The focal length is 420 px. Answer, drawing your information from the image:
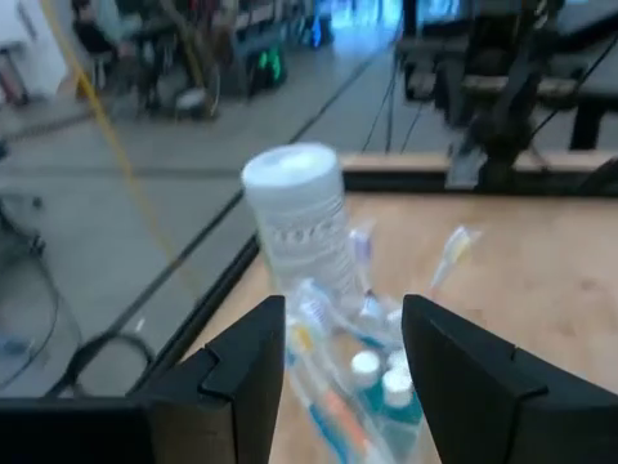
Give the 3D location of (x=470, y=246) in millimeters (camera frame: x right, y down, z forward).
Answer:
(229, 21, 595)

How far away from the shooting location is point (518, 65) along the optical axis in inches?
16.33

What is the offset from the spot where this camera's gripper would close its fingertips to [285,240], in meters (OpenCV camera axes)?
(-0.033, -0.012, 0.312)

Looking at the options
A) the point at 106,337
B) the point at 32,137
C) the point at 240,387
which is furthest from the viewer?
the point at 32,137

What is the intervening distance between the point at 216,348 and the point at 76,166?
4.296 meters

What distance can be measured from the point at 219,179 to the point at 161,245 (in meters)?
0.807

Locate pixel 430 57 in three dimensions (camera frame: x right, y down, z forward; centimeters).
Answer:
(13.3, -19.1, 45.9)

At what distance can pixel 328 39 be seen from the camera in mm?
5345

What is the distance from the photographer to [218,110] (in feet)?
14.821

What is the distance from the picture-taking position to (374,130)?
10.297 ft

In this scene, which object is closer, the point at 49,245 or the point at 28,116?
the point at 49,245

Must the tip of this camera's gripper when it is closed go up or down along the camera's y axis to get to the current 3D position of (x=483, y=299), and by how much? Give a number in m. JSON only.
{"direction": "down", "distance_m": 0.062}

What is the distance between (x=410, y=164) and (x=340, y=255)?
1.412 ft

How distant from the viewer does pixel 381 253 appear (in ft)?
2.024

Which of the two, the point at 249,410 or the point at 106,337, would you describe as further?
the point at 106,337

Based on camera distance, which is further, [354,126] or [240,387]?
[354,126]

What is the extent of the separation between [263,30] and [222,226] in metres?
3.015

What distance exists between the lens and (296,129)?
11.750 feet

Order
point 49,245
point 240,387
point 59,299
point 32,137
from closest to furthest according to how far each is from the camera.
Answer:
point 240,387 < point 59,299 < point 49,245 < point 32,137

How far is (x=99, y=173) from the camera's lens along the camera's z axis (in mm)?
3545

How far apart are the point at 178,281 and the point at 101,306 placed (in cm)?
38.6

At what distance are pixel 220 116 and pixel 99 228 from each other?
203.7 cm

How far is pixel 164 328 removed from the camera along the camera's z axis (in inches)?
71.40

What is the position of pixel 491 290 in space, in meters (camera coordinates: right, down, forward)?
(0.225, 0.073, 0.517)

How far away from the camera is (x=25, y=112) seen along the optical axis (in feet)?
17.097

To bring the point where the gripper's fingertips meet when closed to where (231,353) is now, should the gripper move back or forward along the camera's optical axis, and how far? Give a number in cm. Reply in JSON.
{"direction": "back", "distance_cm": 3.7}

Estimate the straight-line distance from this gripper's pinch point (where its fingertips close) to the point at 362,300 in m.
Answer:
0.400
